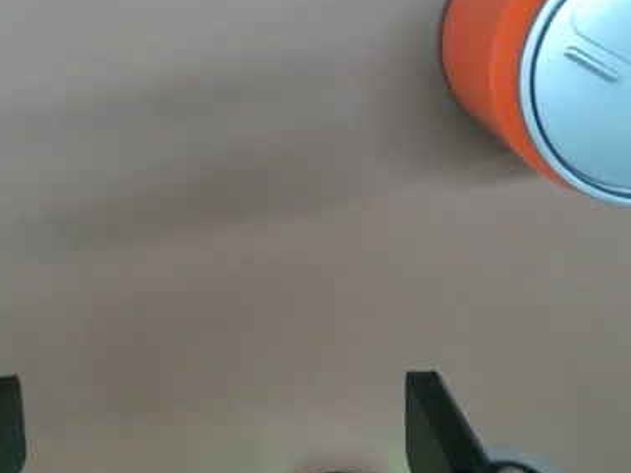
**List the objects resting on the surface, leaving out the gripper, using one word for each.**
Can

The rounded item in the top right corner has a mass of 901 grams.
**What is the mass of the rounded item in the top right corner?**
Its mass is 901 grams.

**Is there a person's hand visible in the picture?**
No, there isn't.

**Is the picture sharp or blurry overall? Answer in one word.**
Blurry

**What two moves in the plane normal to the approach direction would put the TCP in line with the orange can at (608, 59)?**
The move is 214 millimeters to the right and 84 millimeters up.

